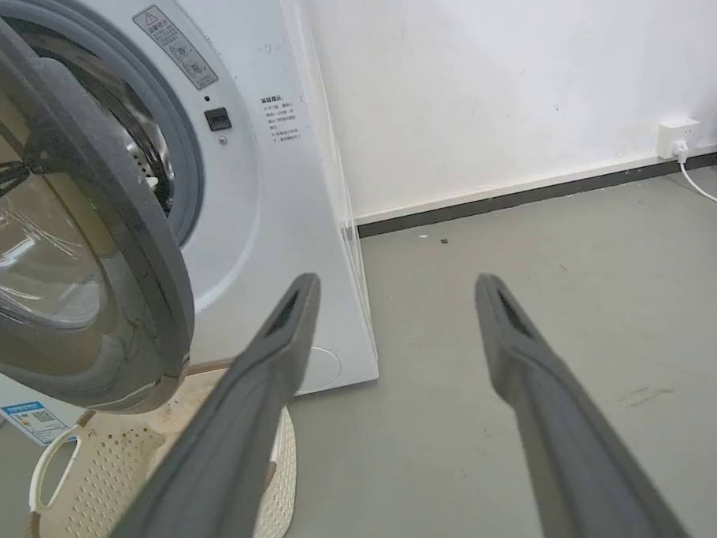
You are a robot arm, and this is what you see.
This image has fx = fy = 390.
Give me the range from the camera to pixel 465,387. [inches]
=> ~25.4 inches.
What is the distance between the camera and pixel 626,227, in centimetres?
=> ~88.4 centimetres.
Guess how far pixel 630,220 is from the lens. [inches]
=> ~35.5 inches.
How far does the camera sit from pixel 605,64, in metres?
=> ~0.859 metres.
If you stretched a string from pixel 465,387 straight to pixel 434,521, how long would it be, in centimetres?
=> ~21.3 centimetres.
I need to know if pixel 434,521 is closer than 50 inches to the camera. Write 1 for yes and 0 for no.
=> 1
